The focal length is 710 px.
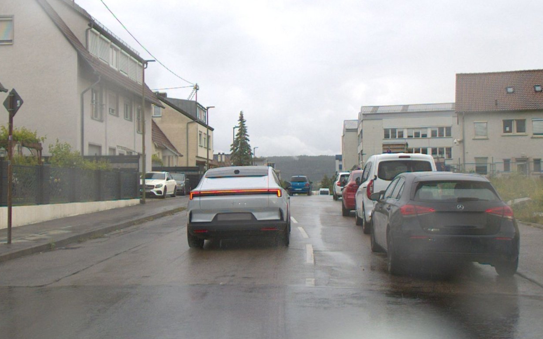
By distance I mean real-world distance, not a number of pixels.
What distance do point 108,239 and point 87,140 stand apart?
1900 cm

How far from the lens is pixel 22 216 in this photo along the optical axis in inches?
728

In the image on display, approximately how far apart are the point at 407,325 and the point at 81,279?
461 centimetres

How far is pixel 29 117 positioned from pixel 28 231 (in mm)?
18077

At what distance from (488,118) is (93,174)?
45.5 metres

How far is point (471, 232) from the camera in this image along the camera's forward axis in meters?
9.74

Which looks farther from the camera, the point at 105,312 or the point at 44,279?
the point at 44,279

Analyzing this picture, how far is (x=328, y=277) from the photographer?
389 inches

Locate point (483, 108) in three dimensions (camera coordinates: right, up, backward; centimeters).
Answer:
(1896, 523, -6415)

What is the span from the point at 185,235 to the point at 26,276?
10.3 feet

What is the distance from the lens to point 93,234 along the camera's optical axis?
57.2 ft

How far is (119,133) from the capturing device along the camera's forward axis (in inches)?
1607

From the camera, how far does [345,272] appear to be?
10.4m

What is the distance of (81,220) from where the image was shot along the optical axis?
2094cm

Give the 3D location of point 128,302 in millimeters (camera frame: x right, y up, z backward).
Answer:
(-1653, -1463, -8098)

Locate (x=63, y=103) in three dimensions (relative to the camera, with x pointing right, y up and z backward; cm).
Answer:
(-1009, 307, -3382)

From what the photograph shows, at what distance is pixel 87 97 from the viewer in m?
35.1

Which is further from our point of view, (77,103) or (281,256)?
(77,103)

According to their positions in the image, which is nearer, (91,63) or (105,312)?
(105,312)

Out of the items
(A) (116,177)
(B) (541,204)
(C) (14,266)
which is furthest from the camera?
(A) (116,177)

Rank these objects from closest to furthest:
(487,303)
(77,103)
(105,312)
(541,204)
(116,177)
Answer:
(105,312), (487,303), (541,204), (116,177), (77,103)

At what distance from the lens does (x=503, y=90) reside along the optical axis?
66849 mm

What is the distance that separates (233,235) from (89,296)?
4.32 metres
